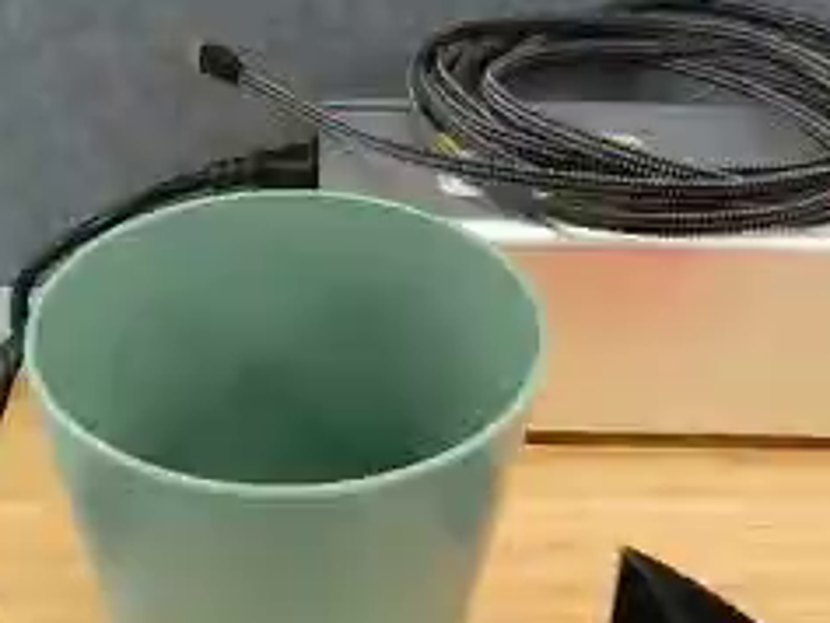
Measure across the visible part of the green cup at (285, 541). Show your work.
Physical size ≈ 7.1 cm
Endpoints: (107, 601), (506, 468)
Size in pixels = √((506 − 107)² + (601 − 468)²) = 421 px
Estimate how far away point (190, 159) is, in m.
0.489
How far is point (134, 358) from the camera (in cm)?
18.0
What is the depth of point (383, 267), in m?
0.178
